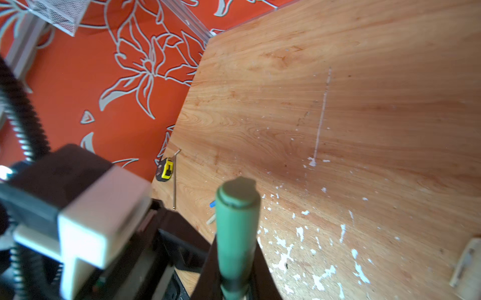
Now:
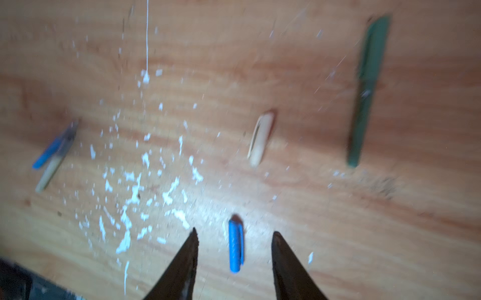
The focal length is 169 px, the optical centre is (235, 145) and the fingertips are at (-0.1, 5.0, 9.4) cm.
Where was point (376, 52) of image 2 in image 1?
out of view
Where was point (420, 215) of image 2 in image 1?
out of view
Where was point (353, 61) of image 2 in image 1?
out of view
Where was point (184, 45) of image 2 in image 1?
[357, 143]
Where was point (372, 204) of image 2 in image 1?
out of view
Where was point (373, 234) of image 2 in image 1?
out of view
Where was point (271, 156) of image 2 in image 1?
out of view
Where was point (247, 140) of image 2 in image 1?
[447, 262]
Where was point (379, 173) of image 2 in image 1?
out of view
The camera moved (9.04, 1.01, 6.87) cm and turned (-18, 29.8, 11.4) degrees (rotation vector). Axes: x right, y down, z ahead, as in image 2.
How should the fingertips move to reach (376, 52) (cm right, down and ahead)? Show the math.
Same point in image 1: out of view, so can't triangulate
Estimated depth ≈ 16.2 cm
Right of the camera ≈ 13.6 cm
Down from the camera ≈ -8.4 cm
Offset = (right, down, depth) - fingertips = (13.6, -8.4, 16.2) - (-0.1, 5.0, 9.4) = (13.7, -13.4, 6.8) cm
Between the fingers? no
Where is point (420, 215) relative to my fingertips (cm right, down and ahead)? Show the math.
Same point in image 1: out of view, so can't triangulate
Estimated depth ≈ 16.9 cm
Right of the camera ≈ 18.6 cm
Down from the camera ≈ 6.6 cm
Offset = (right, down, depth) - fingertips = (18.6, 6.6, 16.9) - (-0.1, 5.0, 9.4) = (18.7, 1.6, 7.5) cm
Between the fingers? no
